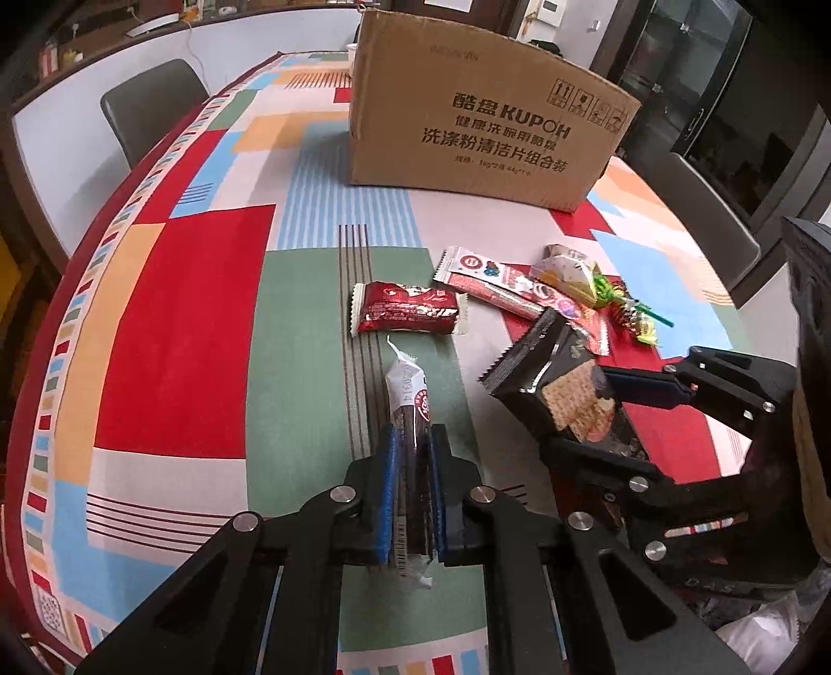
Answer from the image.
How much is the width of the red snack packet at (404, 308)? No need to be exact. About 2 cm, judging by the image.
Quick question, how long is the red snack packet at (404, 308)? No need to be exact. 6 cm or so.
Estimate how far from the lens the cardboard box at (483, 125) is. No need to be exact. Estimated at 19 cm.
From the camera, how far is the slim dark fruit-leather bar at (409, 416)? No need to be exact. I'd say 12 cm.
